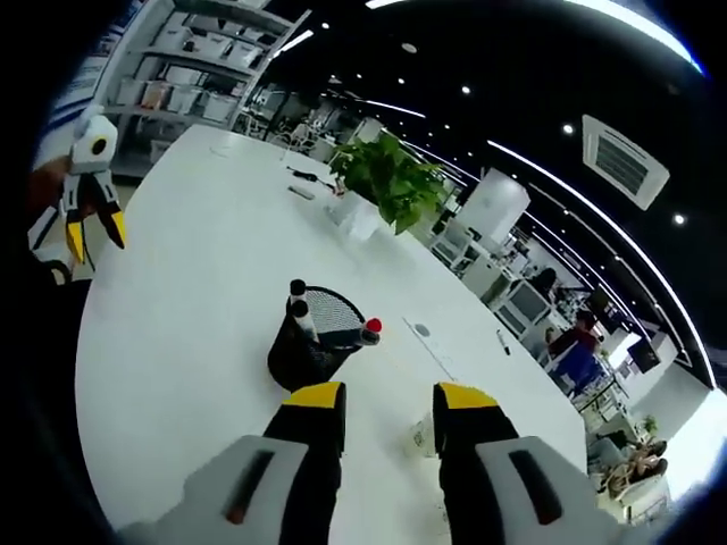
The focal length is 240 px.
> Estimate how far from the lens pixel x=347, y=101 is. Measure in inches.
Approximately 206.3in.
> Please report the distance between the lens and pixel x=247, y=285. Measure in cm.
It's roughly 32.8cm from the lens.
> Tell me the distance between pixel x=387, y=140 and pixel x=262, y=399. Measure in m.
Estimated: 0.649m.
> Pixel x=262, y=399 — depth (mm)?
The depth is 210mm.
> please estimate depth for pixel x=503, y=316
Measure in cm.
Pixel x=503, y=316 sits about 243.4cm away.
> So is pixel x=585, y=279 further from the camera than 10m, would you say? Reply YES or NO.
NO
